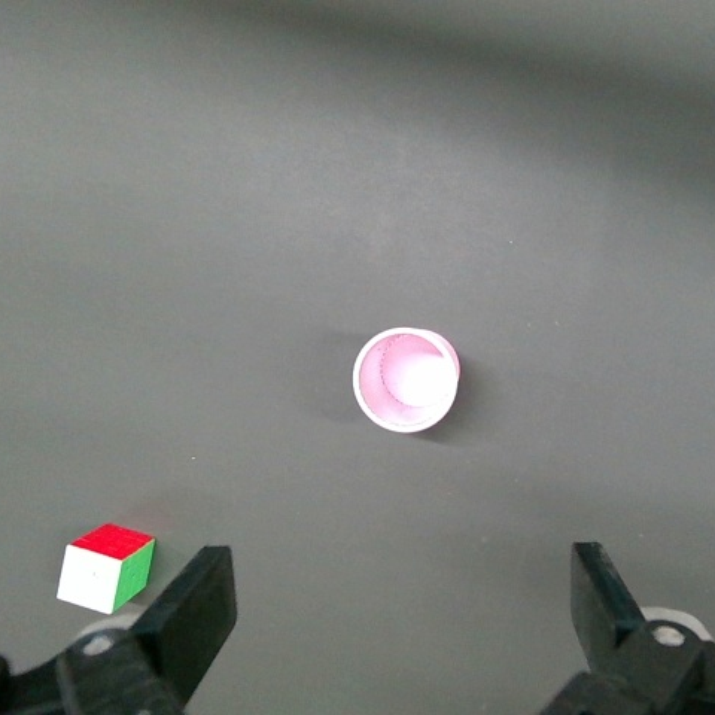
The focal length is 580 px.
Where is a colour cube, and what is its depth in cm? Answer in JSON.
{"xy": [106, 566], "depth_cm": 56.5}
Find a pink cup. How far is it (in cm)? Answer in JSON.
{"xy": [405, 380], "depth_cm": 57.3}
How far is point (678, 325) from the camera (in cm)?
55.6
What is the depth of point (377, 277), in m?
0.579
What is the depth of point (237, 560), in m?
0.617
